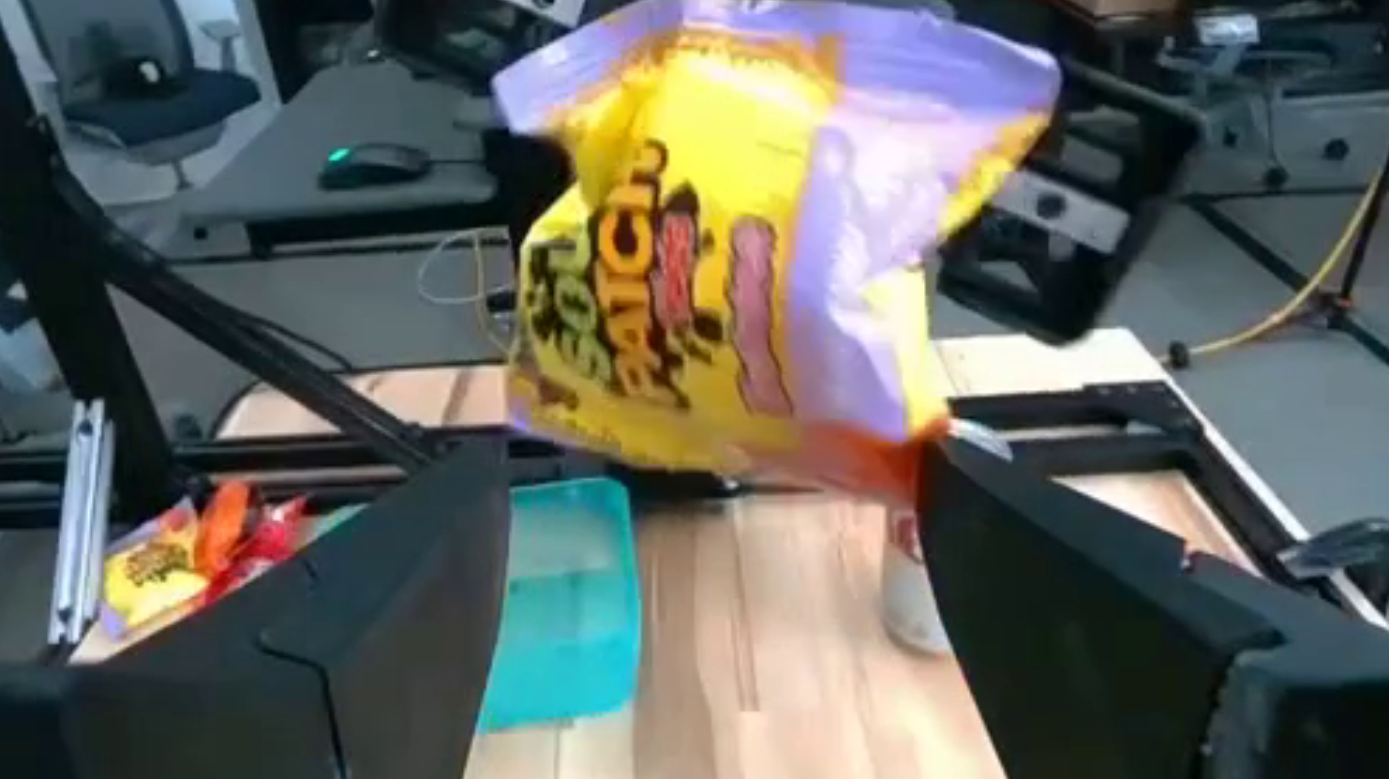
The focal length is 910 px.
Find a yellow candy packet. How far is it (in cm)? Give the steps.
Pixel: (794, 136)
Opposite edges: (725, 473), (787, 2)
Apparent span = √((787 − 725)² + (473 − 2)²) = 475 px
True span ≈ 6.0 cm
Depth = focal length × true span / apparent span = 910 × 6.0 / 475 = 11.5 cm
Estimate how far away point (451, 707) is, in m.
0.083
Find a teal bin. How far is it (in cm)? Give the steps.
Pixel: (560, 513)
Opposite edges: (555, 717), (591, 478)
Apparent span = √((591 − 555)² + (717 − 478)²) = 242 px
True span ≈ 13.8 cm
Depth = focal length × true span / apparent span = 910 × 13.8 / 242 = 51.9 cm
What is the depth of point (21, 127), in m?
0.513
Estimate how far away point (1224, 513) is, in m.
0.579
